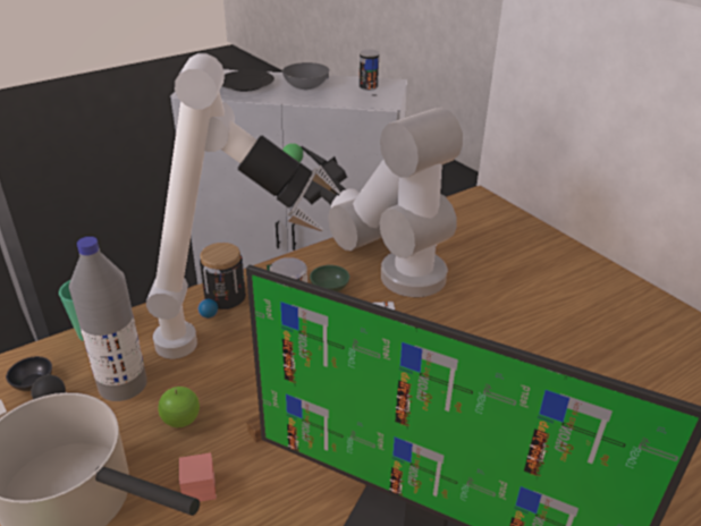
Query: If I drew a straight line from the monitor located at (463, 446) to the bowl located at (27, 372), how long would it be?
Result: 84.5 cm
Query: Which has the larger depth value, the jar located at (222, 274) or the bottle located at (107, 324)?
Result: the jar
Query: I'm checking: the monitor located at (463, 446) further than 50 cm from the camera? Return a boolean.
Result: true
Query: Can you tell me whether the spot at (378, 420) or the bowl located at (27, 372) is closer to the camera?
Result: the spot at (378, 420)
